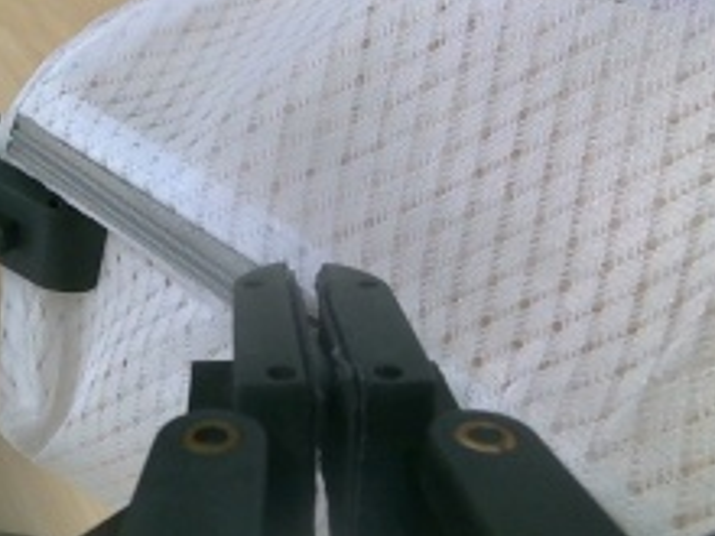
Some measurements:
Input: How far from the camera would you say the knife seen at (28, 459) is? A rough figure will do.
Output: no knife visible
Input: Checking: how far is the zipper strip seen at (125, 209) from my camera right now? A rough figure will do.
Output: 13 cm
